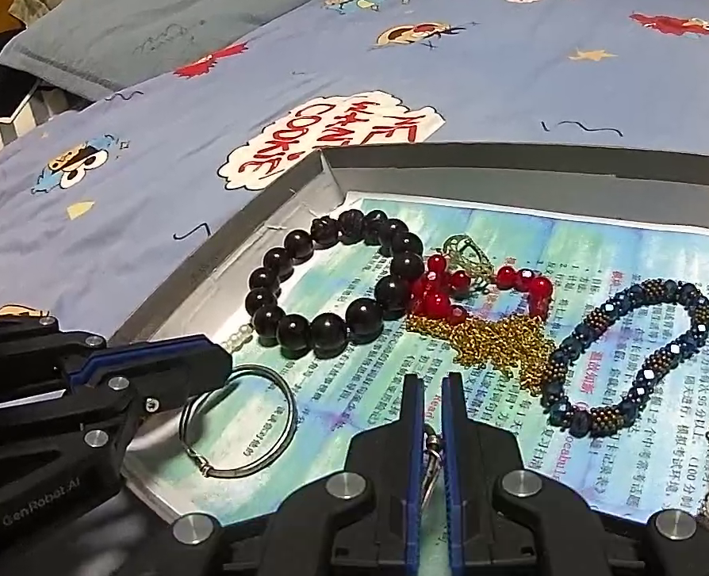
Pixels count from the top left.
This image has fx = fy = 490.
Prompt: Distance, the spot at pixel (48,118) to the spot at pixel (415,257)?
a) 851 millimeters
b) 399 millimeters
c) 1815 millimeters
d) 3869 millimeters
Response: a

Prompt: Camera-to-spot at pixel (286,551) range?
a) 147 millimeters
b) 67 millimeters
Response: b

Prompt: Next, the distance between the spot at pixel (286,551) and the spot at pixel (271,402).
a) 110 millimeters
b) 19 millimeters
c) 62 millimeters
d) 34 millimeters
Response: a

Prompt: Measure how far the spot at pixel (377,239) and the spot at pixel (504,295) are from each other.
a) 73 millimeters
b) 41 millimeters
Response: a

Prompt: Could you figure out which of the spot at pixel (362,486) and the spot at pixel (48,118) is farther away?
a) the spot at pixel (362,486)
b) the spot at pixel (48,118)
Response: b

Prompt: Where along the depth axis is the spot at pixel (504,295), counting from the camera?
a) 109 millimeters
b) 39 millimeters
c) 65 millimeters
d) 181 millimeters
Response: d

